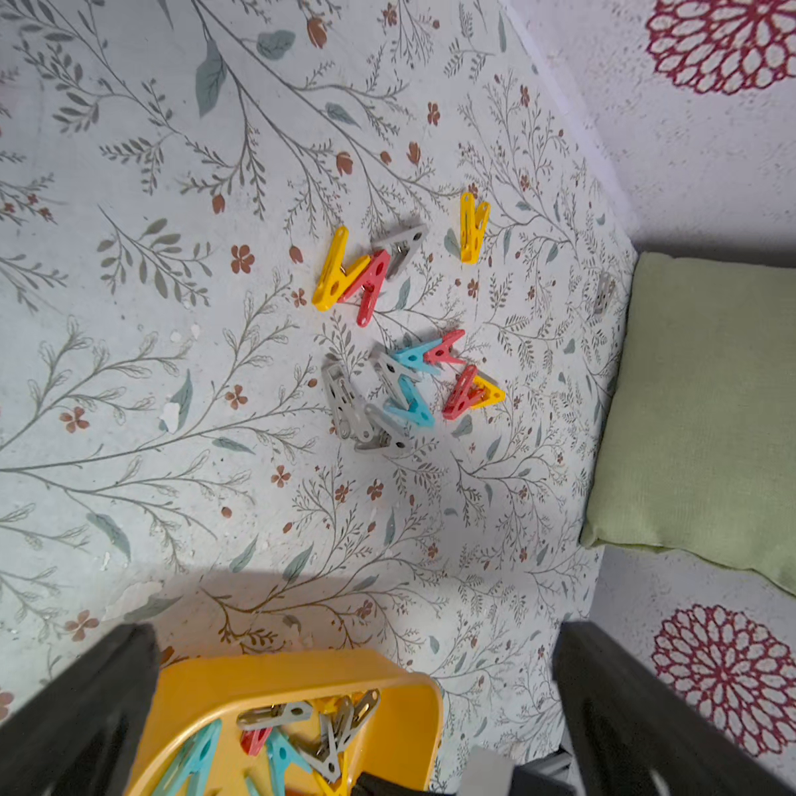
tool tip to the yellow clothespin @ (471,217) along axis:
35.7 cm
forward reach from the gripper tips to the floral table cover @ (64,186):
16.7 cm
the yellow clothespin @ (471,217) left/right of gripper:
right
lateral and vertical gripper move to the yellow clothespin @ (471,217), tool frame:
9.3 cm to the right, then 4.2 cm up
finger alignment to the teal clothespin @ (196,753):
10.1 cm to the left, then 20.9 cm down
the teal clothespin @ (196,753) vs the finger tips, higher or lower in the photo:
lower
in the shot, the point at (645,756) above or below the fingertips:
below
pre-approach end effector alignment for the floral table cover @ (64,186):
14.2 cm to the left, then 7.5 cm up
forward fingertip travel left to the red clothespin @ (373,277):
26.5 cm
